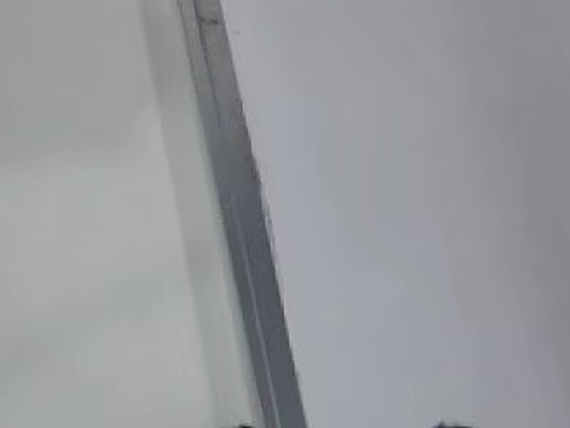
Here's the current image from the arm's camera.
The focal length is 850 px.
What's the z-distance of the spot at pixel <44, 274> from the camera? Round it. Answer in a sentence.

The camera is 35 centimetres from the spot at pixel <44, 274>.

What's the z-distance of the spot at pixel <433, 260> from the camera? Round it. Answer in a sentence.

The camera is 36 centimetres from the spot at pixel <433, 260>.

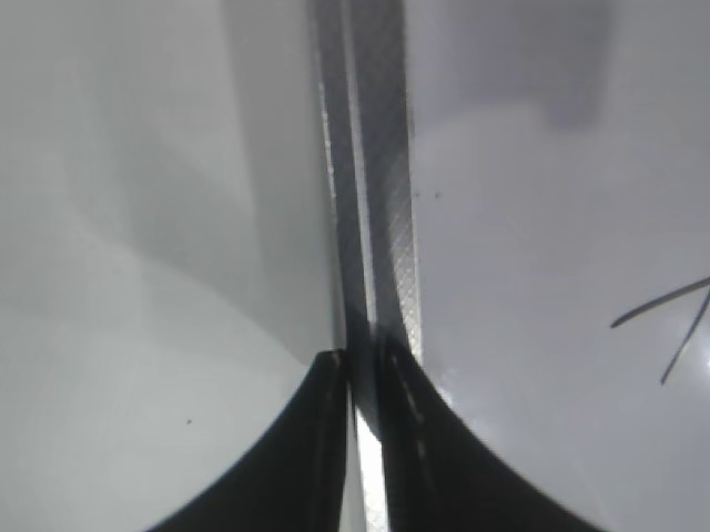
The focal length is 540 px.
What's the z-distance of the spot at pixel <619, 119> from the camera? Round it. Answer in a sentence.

The camera is 12 centimetres from the spot at pixel <619, 119>.

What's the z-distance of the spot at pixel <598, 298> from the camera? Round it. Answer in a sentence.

The camera is 13 centimetres from the spot at pixel <598, 298>.

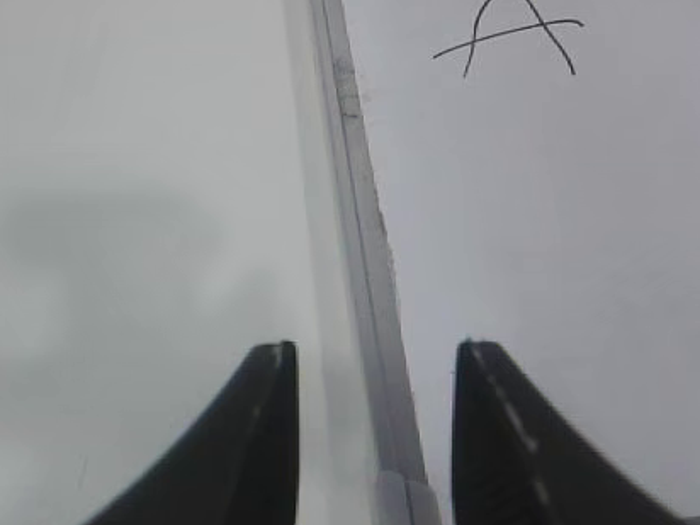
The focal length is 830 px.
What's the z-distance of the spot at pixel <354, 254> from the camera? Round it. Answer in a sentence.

The camera is 39 centimetres from the spot at pixel <354, 254>.

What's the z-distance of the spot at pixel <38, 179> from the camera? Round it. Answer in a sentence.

The camera is 42 centimetres from the spot at pixel <38, 179>.

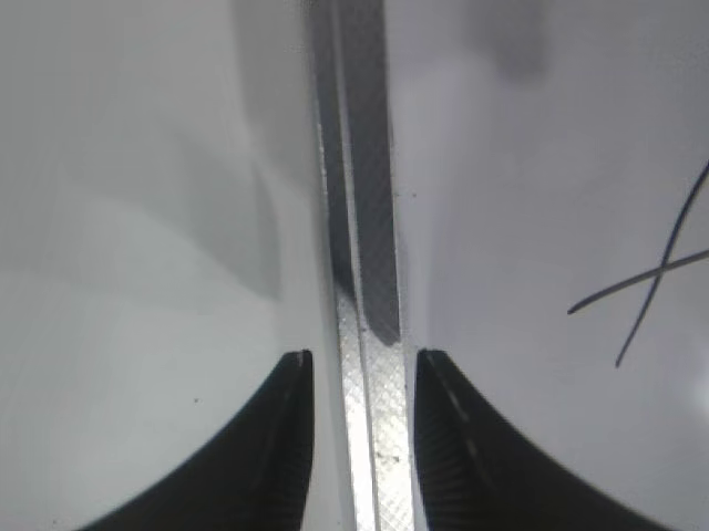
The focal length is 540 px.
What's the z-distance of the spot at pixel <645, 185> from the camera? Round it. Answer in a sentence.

The camera is 15 centimetres from the spot at pixel <645, 185>.

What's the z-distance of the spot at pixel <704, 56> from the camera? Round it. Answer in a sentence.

The camera is 14 centimetres from the spot at pixel <704, 56>.

